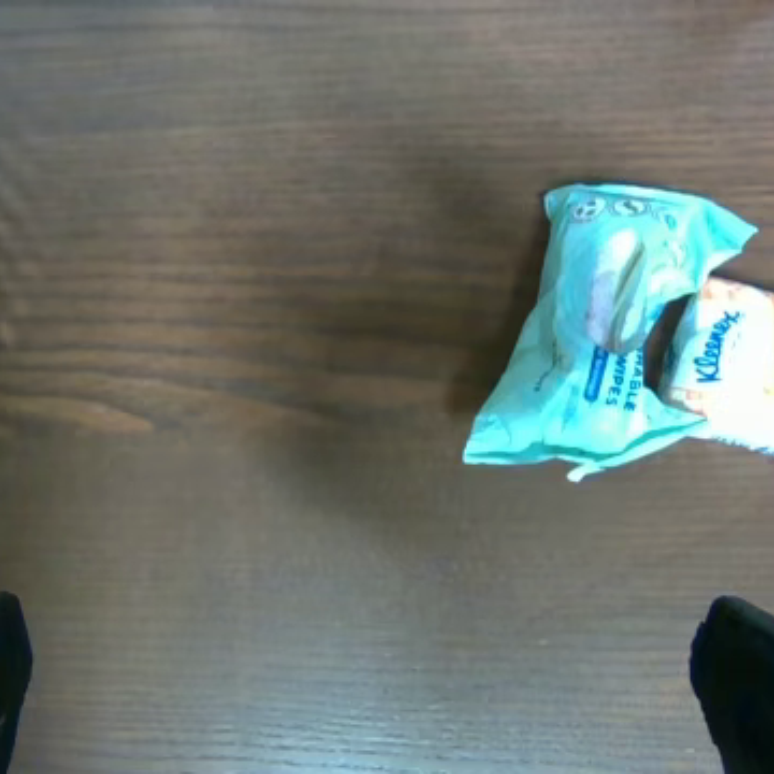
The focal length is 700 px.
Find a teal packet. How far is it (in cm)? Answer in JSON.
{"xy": [572, 409], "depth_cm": 22.6}
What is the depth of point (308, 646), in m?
0.255
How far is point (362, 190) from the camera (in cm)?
29.9
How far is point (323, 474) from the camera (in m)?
0.270
